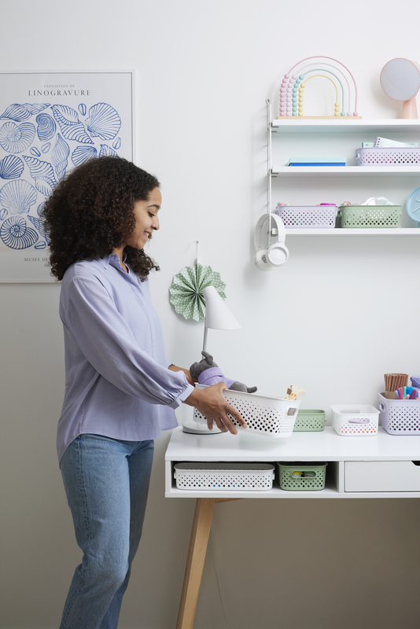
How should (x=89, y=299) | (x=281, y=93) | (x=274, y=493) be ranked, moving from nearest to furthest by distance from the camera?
(x=89, y=299), (x=274, y=493), (x=281, y=93)

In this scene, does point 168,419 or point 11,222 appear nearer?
point 168,419

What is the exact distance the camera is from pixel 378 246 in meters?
1.91

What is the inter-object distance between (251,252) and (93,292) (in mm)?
811

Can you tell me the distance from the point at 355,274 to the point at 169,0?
1.27m

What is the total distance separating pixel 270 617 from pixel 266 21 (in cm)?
233

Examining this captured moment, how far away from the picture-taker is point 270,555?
76.9 inches

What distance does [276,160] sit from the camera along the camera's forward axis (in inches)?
74.4

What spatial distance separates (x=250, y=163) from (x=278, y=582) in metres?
1.66

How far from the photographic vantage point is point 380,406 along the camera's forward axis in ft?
6.08

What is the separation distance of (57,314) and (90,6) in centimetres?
119

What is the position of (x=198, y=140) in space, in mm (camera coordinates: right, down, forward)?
(-44, -673, 1881)

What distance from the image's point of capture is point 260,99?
187 centimetres

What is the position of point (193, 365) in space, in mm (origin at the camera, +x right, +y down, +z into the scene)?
(-57, 173, 1640)

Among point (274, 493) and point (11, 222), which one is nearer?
point (274, 493)

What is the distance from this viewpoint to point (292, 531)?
196 cm

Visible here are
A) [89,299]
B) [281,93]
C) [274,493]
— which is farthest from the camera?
[281,93]

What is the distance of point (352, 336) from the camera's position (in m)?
1.93

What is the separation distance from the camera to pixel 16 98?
73.7 inches

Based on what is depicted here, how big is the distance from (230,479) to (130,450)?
331 millimetres

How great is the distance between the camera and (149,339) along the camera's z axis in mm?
1436

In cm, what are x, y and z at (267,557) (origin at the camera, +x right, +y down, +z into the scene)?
(23, 97, 195)
